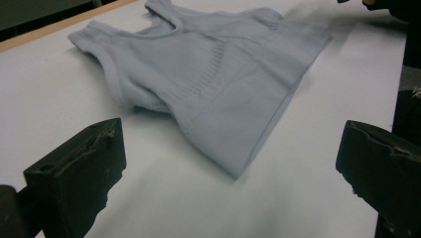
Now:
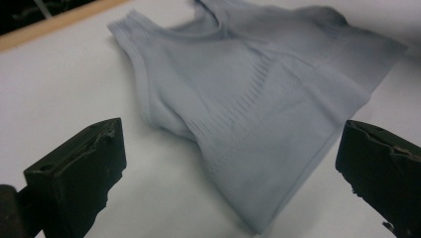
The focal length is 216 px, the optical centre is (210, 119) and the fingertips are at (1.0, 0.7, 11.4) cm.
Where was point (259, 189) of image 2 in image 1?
[231, 141]
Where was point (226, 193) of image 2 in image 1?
[203, 147]
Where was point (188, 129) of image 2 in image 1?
[159, 100]
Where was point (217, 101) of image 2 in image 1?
[183, 78]
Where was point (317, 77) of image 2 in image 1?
[265, 52]
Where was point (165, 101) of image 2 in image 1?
[135, 81]
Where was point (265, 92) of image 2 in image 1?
[224, 66]
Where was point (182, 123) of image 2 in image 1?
[153, 96]
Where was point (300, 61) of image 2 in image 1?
[249, 41]
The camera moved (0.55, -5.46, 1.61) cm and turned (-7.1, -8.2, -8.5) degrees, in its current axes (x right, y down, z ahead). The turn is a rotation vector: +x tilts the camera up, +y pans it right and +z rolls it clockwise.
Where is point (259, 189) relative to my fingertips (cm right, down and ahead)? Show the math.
Same point in image 1: (231, 141)
Lens distortion: small
Without the rotation = (231, 141) rotated by (7.1, 8.2, 8.5) degrees = (261, 120)
Disparity in y = 120 - 189 = -69 px
Pixels from centre = 120 - 119 = 1 px
Depth = (focal length · move down - pixels from centre · move ahead) / disparity = (216 · (-5.46) - 1 · 1.61) / (-69) = (-1179.36 - 1.61) / (-69) = -1180.97 / (-69) = 17.1 cm
Right of the camera = (x - centre x) · depth / focal length = (259 - 210) · 17.1 / 216 = 3.9 cm
Down from the camera = (y - centre y) · depth / focal length = (189 - 119) · 17.1 / 216 = 5.5 cm
From the fingertips = (right, down, depth) - fingertips = (3.9, 5.5, 17.1) - (1.0, 0.7, 11.4) = (2.9, 4.8, 5.7) cm
If I closed now, would that point be between the fingertips? no
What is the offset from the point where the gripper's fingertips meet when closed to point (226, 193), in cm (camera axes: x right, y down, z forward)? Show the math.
Same point in image 1: (203, 147)
Lens distortion: small
Without the rotation = (203, 147) rotated by (7.1, 8.2, 8.5) degrees = (232, 121)
Disparity in y = 121 - 193 = -72 px
Pixels from centre = 121 - 119 = 2 px
Depth = (focal length · move down - pixels from centre · move ahead) / disparity = (216 · (-5.46) - 2 · 1.61) / (-72) = (-1179.36 - 3.22) / (-72) = -1182.58 / (-72) = 16.4 cm
Right of the camera = (x - centre x) · depth / focal length = (226 - 210) · 16.4 / 216 = 1.2 cm
Down from the camera = (y - centre y) · depth / focal length = (193 - 119) · 16.4 / 216 = 5.6 cm
From the fingertips = (right, down, depth) - fingertips = (1.2, 5.6, 16.4) - (1.0, 0.7, 11.4) = (0.2, 4.9, 5.0) cm
If I closed now, would that point be between the fingertips? no
